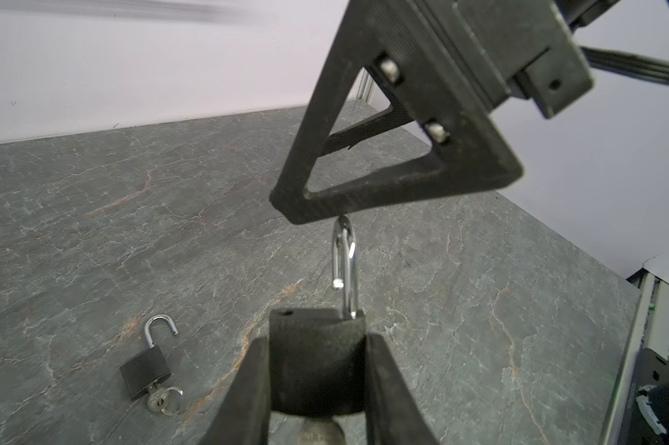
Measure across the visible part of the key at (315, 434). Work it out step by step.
Actual span ≈ 1.5 cm
Edge pixels: (297, 434), (344, 434)
Span in pixels = 344 − 297 = 47 px
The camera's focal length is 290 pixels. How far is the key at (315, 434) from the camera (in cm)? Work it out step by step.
Depth = focal length × actual span / span in pixels = 290 × 1.5 / 47 = 9.3 cm
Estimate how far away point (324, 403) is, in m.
0.09
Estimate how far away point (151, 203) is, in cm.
40.1
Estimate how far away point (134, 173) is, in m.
0.44
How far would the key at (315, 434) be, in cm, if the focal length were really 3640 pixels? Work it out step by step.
Depth = focal length × actual span / span in pixels = 3640 × 1.5 / 47 = 116.2 cm
